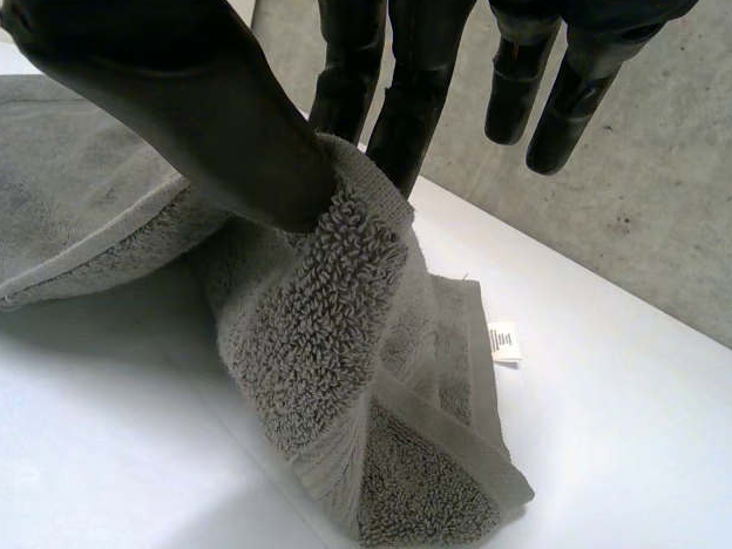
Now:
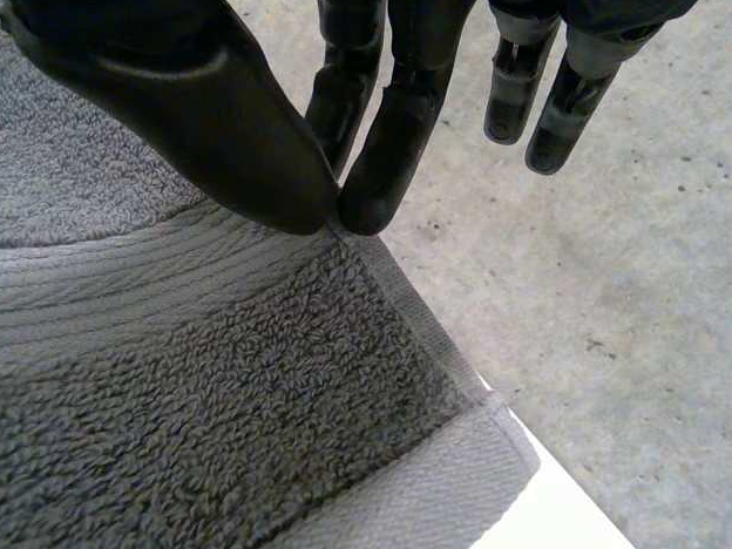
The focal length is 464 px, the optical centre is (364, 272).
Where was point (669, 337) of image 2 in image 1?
out of view
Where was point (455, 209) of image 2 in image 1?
[641, 201]
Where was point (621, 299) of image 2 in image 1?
out of view
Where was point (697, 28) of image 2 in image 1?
out of view
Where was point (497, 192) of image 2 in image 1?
[681, 176]
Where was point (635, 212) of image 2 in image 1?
out of view
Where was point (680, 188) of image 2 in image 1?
out of view
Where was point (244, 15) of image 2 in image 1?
hidden
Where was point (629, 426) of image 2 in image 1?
out of view
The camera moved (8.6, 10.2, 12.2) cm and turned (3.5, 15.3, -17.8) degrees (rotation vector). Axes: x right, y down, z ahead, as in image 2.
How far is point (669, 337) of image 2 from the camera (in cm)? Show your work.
In image 1: out of view, so can't triangulate
Depth ≈ 42.2 cm
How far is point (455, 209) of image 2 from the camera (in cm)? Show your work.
In image 1: (641, 201)
Lens distortion: small
Without the rotation = (641, 201) rotated by (-3.5, -15.3, 17.8) degrees = (497, 296)
Parallax in y = 296 − 209 = 87 px
Pixels from centre = 296 − 272 = 24 px
Depth = (focal length × move down − pixels from centre × move ahead) ÷ parallax = (464 × 10.2 − 24 × 12.2) ÷ 87 = (4732.8 − 292.8) ÷ 87 = 4440 ÷ 87 = 51.0 cm
